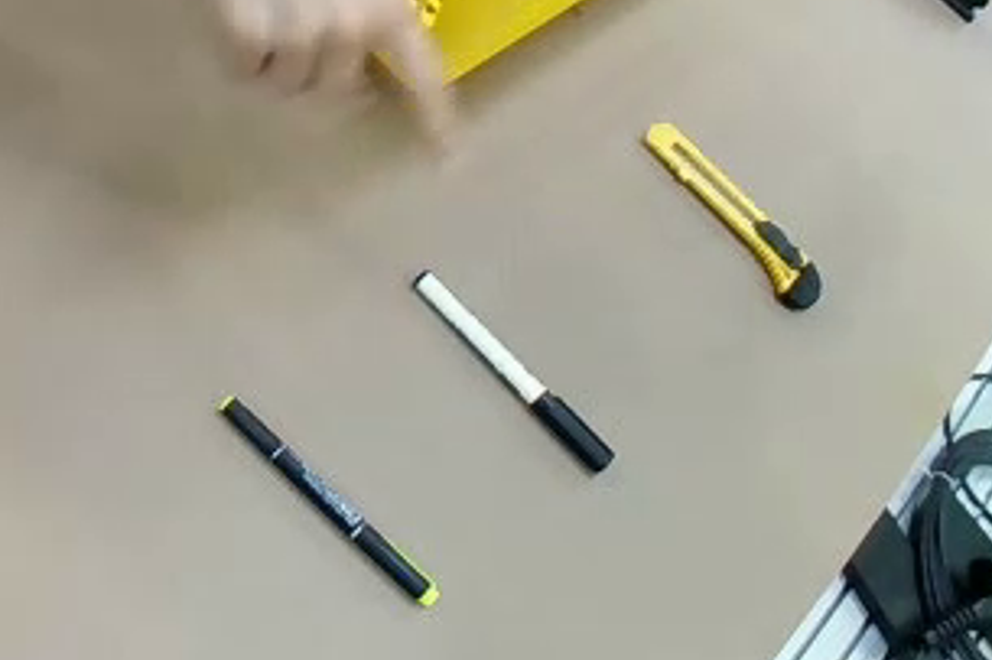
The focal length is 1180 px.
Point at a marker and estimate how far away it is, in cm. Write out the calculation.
Position in the image: (538, 398)
Edge pixels: (417, 277), (606, 466)
Span in the image = √((606 - 417)² + (466 - 277)²) = 267 px
True span ≈ 13.7 cm
Distance from the camera = focal length × true span / span in the image = 1180 × 13.7 / 267 = 60.5 cm
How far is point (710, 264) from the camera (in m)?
0.679
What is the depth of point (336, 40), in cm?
47.3
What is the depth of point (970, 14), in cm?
88.5
